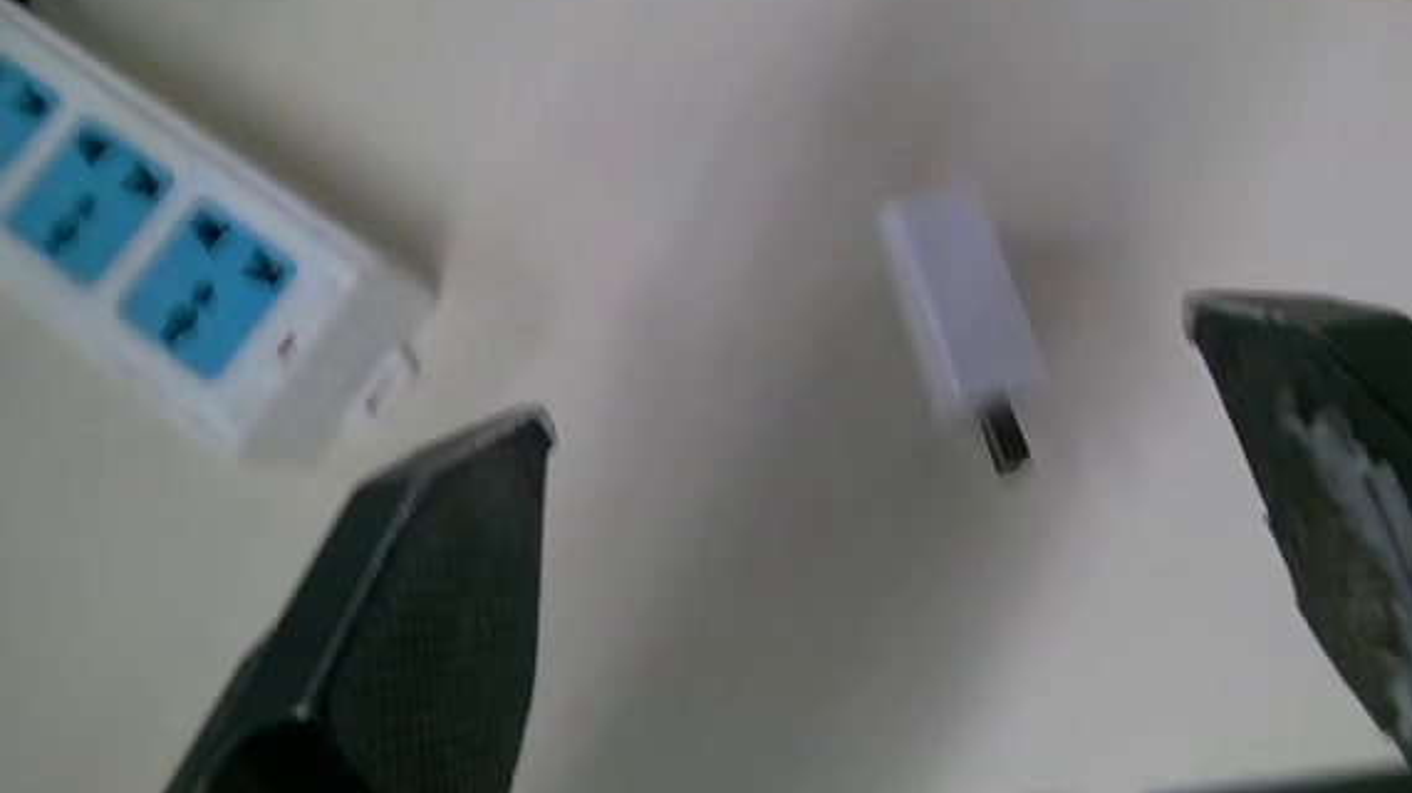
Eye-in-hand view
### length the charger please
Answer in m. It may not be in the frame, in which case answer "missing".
0.069 m

